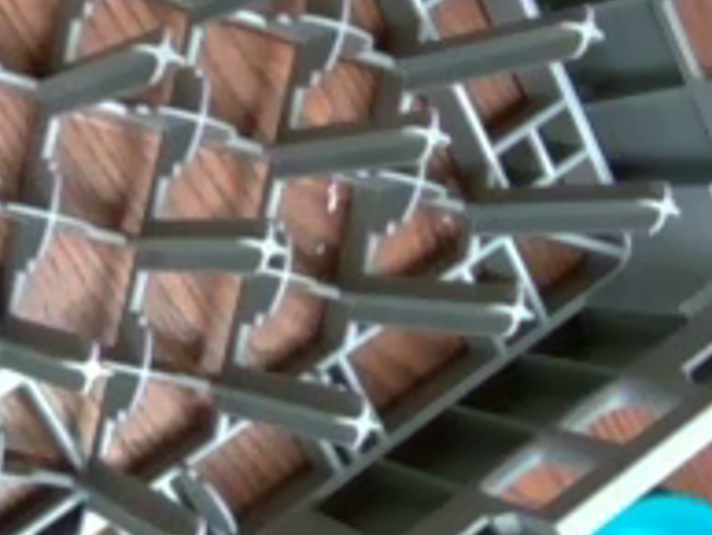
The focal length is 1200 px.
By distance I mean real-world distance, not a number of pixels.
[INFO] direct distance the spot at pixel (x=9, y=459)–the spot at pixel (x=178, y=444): 5.7 cm
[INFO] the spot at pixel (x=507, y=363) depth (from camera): 43.4 cm
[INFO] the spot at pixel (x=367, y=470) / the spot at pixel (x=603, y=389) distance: 7.4 cm
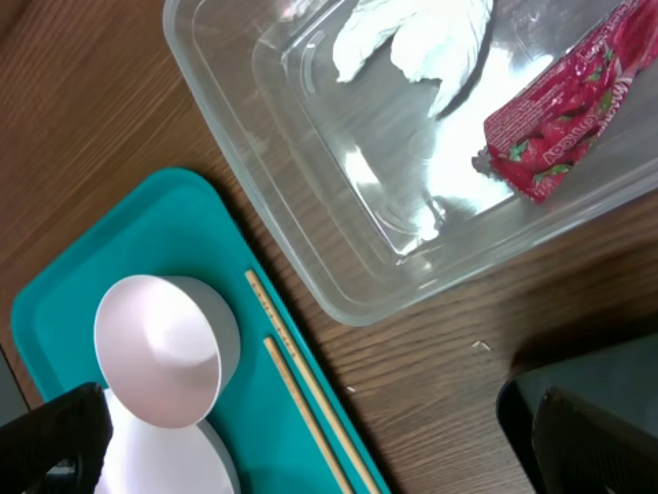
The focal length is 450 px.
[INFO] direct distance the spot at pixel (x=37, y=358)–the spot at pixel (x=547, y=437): 49.8 cm
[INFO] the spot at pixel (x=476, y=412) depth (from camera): 29.4 cm
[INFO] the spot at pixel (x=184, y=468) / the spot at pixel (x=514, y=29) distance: 41.6 cm
